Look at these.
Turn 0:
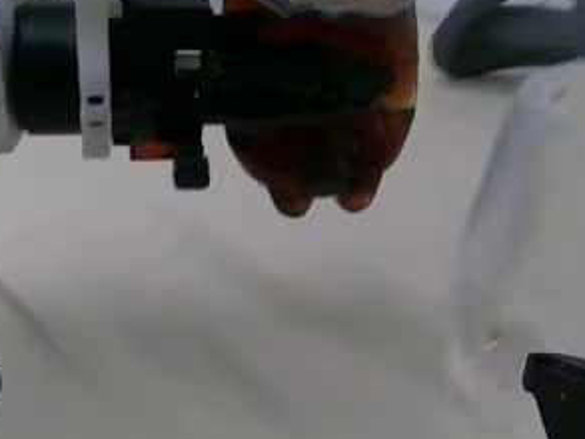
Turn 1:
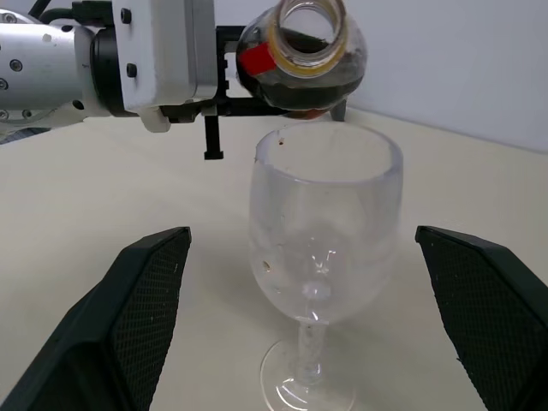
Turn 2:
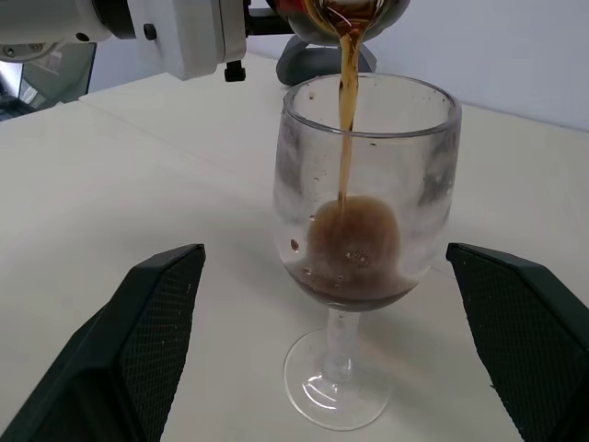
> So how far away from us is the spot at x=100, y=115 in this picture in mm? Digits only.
523
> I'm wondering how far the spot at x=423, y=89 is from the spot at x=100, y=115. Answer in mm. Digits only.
513
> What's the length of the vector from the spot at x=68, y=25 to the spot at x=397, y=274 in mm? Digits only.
196
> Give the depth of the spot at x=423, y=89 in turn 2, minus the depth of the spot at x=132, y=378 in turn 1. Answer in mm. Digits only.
83
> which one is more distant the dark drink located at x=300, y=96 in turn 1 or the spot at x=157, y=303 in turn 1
dark drink located at x=300, y=96 in turn 1
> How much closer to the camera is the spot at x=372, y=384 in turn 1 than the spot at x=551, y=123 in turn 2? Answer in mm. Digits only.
276
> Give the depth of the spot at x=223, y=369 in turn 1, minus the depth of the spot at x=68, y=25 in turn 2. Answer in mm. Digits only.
59
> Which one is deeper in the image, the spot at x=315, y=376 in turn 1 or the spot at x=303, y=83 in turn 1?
spot at x=315, y=376 in turn 1
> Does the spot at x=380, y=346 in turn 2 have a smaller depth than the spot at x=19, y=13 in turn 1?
nope
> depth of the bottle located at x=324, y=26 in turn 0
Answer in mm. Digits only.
275
